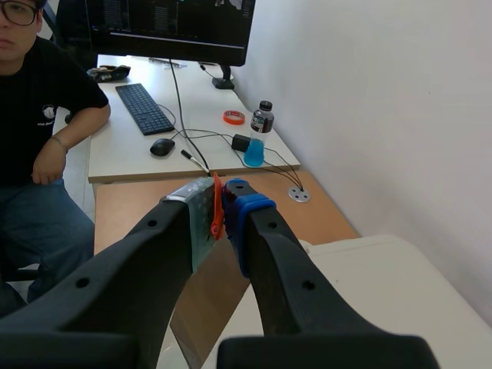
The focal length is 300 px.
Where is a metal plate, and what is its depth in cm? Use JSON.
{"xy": [301, 196], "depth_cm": 96.1}
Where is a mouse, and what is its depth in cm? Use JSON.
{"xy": [163, 146], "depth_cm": 98.5}
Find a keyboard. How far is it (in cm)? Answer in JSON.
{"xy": [146, 111], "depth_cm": 115.8}
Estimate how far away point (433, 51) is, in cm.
62.4
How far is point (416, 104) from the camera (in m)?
0.670
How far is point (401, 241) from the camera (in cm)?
56.0
